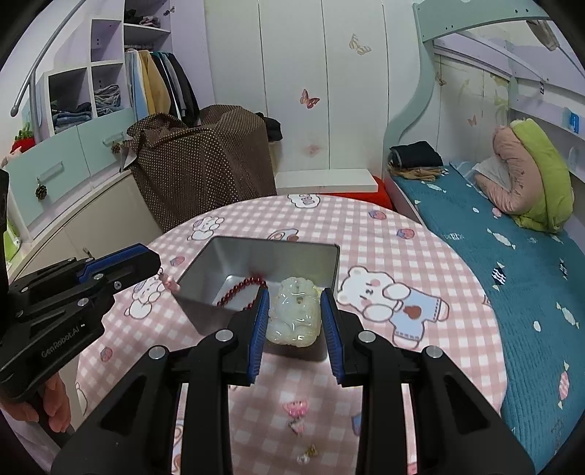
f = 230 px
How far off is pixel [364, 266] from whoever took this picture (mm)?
~280 mm
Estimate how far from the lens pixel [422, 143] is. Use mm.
~1158 mm
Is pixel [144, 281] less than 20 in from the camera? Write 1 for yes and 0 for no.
1
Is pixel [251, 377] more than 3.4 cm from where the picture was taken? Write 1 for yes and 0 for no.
1
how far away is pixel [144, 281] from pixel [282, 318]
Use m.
~0.284 m
